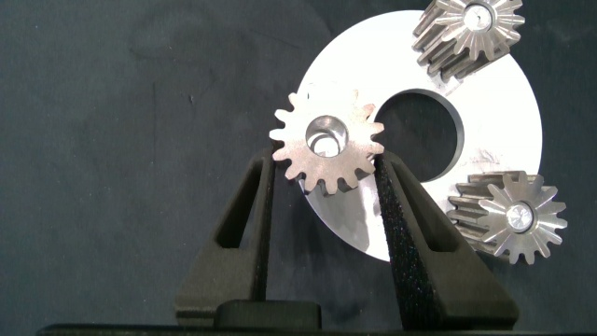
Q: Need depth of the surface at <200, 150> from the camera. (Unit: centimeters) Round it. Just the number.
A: 17
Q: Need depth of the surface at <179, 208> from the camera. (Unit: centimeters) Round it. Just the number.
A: 16
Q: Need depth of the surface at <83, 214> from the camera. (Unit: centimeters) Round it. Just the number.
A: 16
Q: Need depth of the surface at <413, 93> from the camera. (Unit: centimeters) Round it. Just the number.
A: 17
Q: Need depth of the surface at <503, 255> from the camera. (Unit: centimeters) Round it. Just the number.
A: 14
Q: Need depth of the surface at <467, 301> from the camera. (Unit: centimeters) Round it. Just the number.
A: 7
